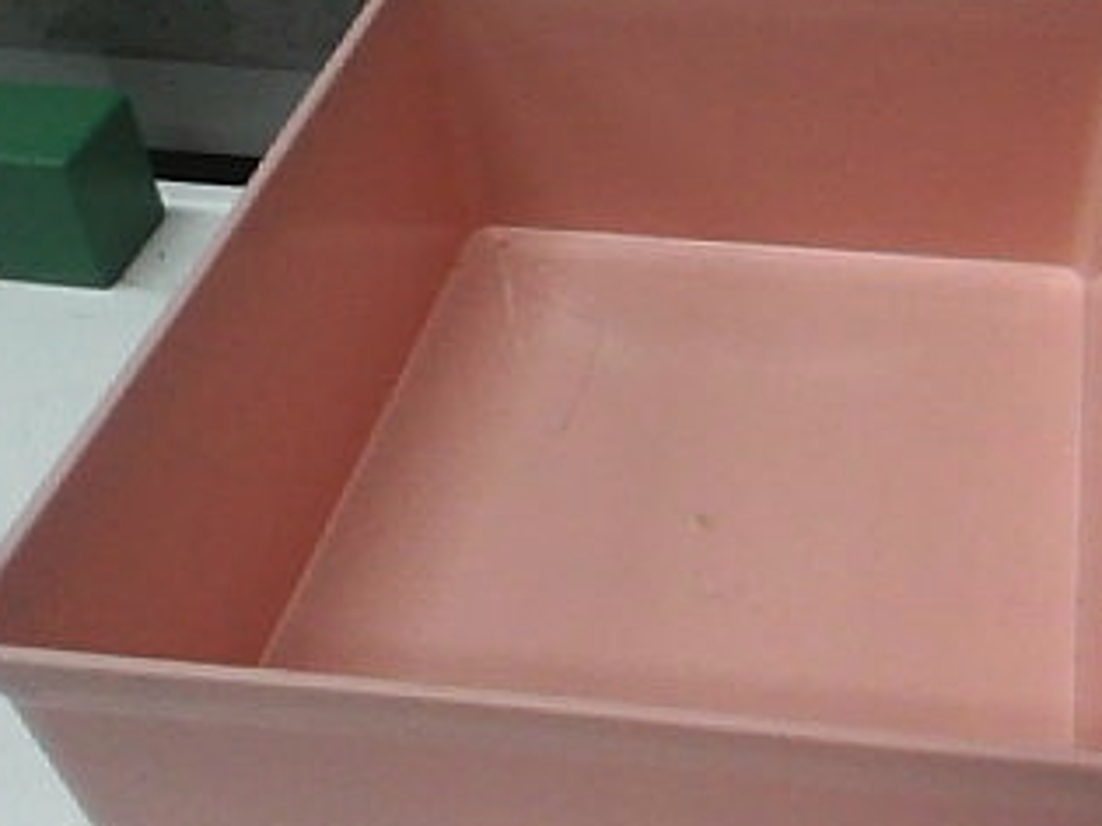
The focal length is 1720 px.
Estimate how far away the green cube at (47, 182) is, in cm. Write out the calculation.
Real span ≈ 6.6 cm
Edge pixels: (47, 85), (47, 281)
Span in the image = 281 − 85 = 196 px
Distance = focal length × real span ÷ span in the image = 1720 × 6.6 ÷ 196 = 57.9 cm
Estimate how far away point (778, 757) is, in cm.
32.3
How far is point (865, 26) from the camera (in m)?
0.54
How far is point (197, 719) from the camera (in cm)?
34.0
